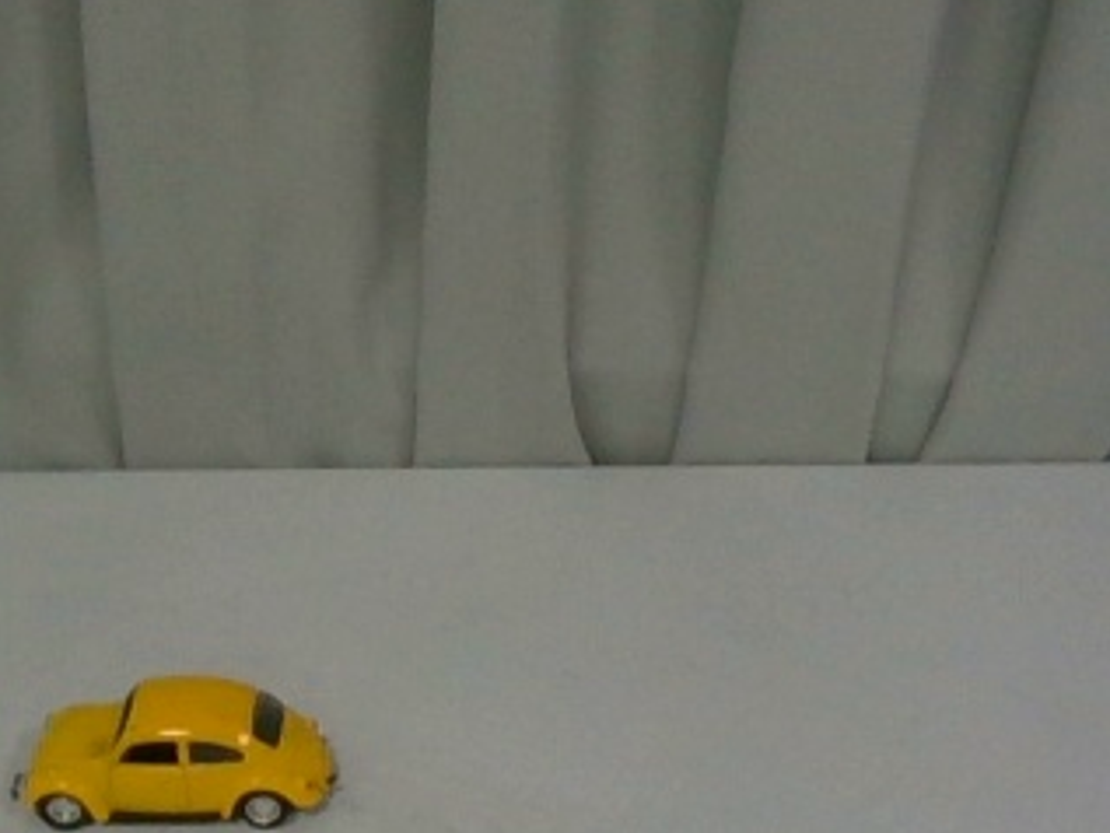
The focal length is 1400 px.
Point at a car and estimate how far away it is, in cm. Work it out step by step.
Position in the image: (197, 747)
Edge pixels: (32, 755), (330, 750)
Span in pixels = √((330 - 32)² + (755 - 750)²) = 298 px
Real span ≈ 9.7 cm
Depth = focal length · real span / span in pixels = 1400 · 9.7 / 298 = 45.6 cm
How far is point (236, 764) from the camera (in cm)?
43.9
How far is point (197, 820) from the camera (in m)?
0.47
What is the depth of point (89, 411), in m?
0.65
